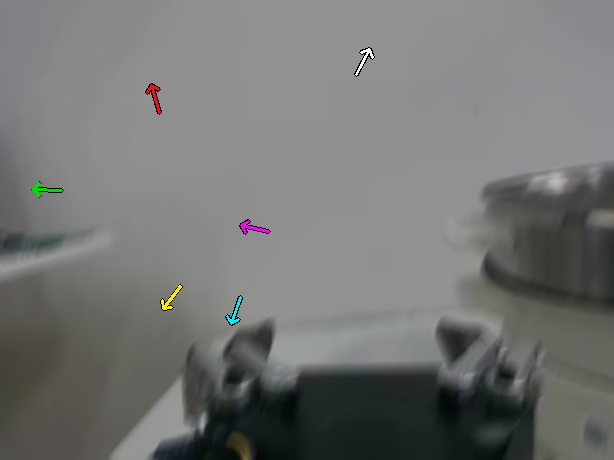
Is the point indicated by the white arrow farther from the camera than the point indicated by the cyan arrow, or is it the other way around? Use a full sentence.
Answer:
Ranking the point indicated by the white arrow and the point indicated by the cyan arrow by depth, the farther comes out as the point indicated by the cyan arrow.
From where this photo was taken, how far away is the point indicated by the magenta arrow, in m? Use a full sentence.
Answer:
From the viewpoint of this photo, the point indicated by the magenta arrow is 0.719 m away.
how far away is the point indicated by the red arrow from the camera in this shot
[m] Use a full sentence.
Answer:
The camera is separated from the point indicated by the red arrow by 0.710 m.
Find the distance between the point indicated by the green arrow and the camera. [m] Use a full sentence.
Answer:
The camera is separated from the point indicated by the green arrow by 0.771 m.
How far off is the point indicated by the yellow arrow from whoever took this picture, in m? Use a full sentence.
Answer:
The point indicated by the yellow arrow lies at roughly 0.766 m from the camera.
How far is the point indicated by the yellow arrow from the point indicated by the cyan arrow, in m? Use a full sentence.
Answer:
From the point indicated by the yellow arrow to the point indicated by the cyan arrow it is 0.131 m.
